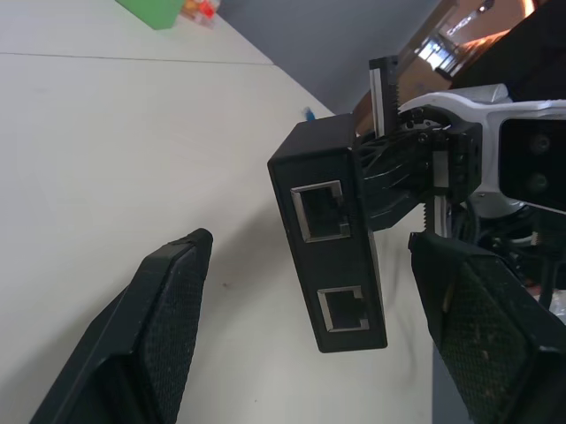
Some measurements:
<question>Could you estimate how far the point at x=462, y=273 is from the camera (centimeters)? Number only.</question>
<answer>7</answer>
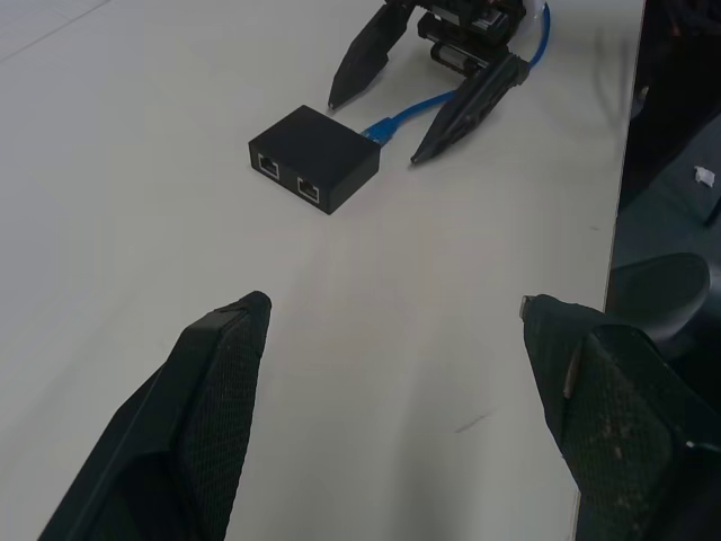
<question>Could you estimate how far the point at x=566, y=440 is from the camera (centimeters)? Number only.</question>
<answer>8</answer>
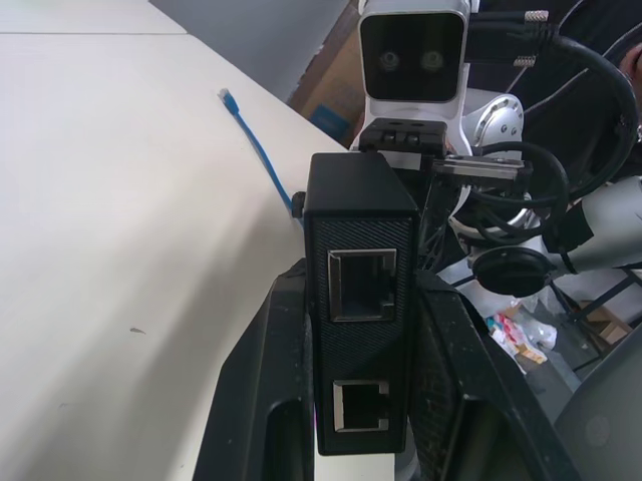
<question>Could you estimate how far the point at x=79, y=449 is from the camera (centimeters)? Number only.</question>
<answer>16</answer>
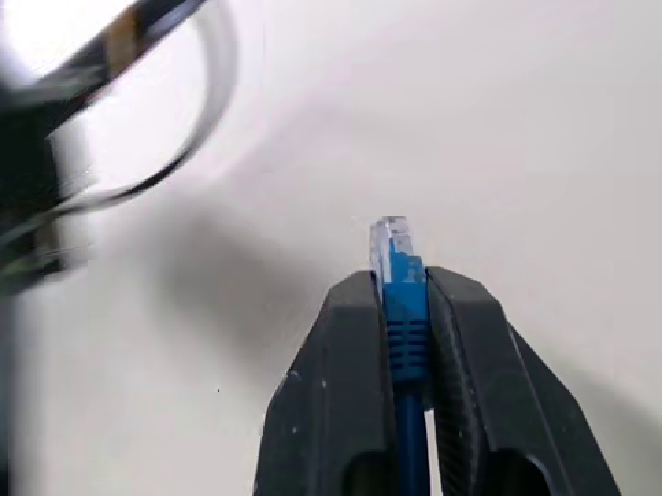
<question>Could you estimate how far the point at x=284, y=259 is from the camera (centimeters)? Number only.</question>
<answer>26</answer>
